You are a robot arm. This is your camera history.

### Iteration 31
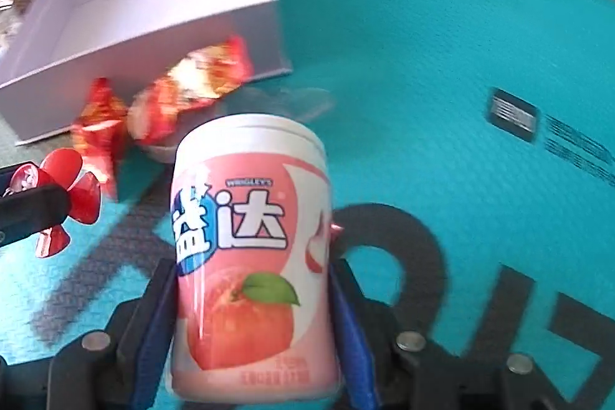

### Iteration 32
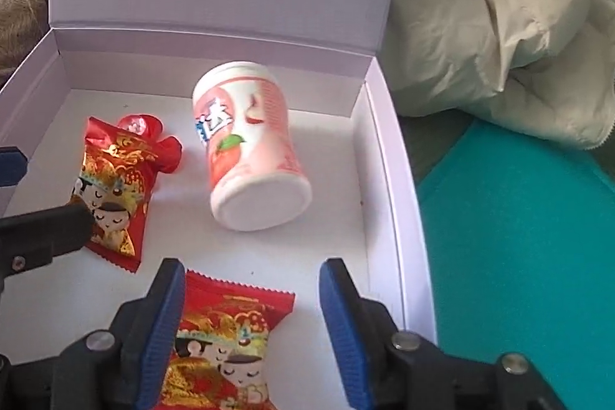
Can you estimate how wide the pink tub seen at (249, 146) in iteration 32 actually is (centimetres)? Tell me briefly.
Roughly 4.4 cm.
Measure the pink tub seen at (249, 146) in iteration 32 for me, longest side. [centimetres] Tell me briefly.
9.4 cm or so.
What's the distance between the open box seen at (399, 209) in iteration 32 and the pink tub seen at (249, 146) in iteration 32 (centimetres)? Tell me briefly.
7.7 cm or so.
